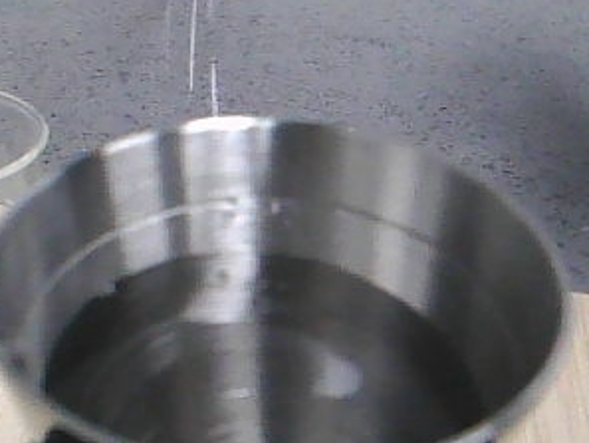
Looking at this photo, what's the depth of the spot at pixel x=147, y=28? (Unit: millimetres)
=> About 490 mm
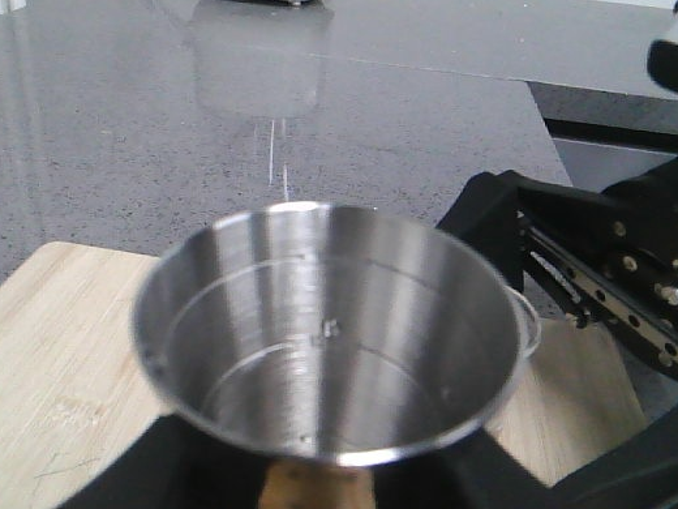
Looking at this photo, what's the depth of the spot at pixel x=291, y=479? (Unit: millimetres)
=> About 72 mm
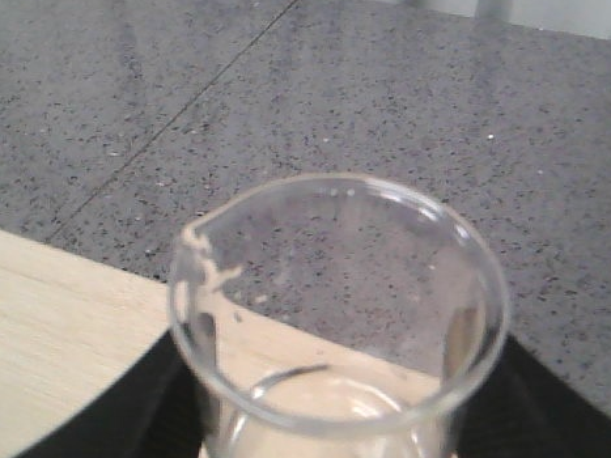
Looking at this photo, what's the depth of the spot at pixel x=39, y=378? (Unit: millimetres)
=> About 231 mm
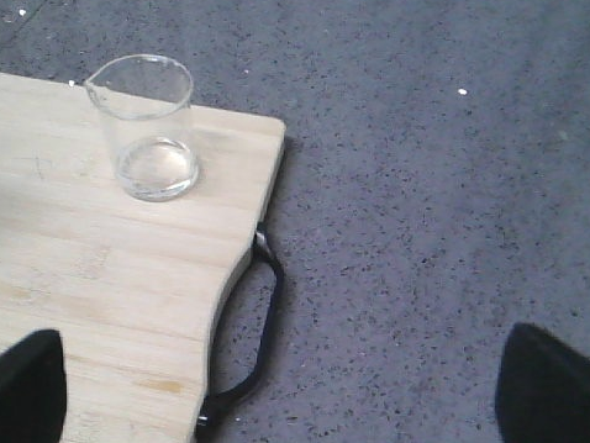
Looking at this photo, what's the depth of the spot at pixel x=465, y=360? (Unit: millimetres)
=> About 284 mm
